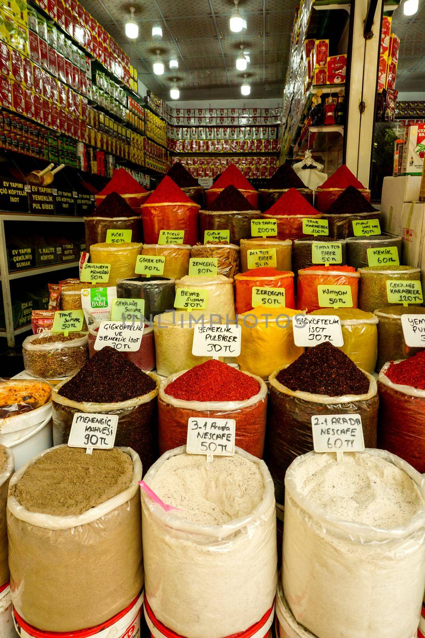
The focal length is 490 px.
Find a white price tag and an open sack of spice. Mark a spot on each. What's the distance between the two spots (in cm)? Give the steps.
White price tag: pixel (337, 433), depth ≈ 156.7 cm
Open sack of spice: pixel (74, 537), depth ≈ 133.0 cm
Difference across the image ≈ 81.4 cm
Depth difference = 156.7 - 133.0 = 23.7 cm
Total distance = √(difference across the image² + depth difference²) = √(81.4² + 23.7²) = 84.8 cm
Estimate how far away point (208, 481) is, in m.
1.50
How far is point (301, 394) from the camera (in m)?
1.66
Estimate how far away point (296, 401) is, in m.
1.67
